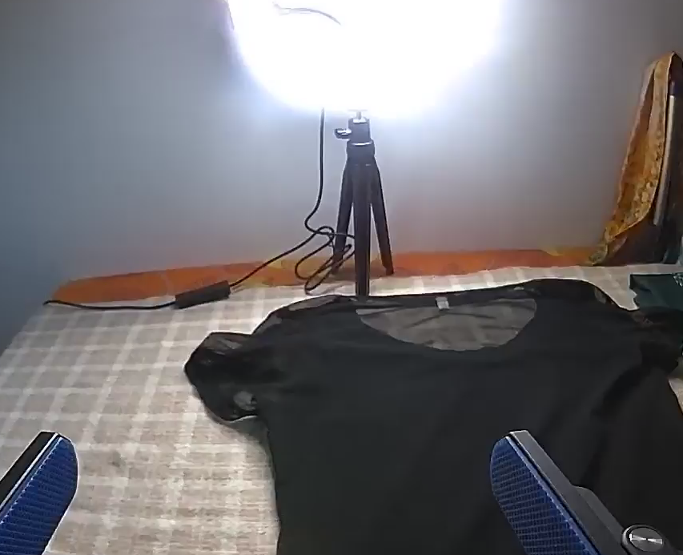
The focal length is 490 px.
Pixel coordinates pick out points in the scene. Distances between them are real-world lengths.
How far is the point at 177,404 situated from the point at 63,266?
36.3 centimetres

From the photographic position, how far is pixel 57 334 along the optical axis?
528 millimetres

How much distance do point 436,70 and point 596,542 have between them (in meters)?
0.585

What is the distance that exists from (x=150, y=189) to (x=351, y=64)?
0.306 m

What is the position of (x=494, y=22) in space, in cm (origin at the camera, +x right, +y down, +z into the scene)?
(20.0, -32.0, 53.9)

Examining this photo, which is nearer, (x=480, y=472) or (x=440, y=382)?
(x=480, y=472)

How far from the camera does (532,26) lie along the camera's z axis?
21.35 inches

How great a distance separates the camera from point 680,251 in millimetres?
623

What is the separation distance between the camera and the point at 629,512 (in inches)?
11.12

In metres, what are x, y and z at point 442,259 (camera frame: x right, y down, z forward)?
(0.137, -0.025, 0.654)

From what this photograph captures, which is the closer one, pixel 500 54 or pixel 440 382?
pixel 440 382

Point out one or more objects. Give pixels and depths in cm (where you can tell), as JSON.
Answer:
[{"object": "checked blanket", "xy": [134, 441], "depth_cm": 37.9}, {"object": "ring light", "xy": [362, 0]}, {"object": "tripod", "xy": [362, 209], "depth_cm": 54.9}]

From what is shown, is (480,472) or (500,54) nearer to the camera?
(480,472)

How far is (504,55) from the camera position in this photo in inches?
22.04

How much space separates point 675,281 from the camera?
547mm

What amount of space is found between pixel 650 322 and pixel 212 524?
48.4cm

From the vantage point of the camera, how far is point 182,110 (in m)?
0.561

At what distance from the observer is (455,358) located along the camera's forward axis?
453 millimetres
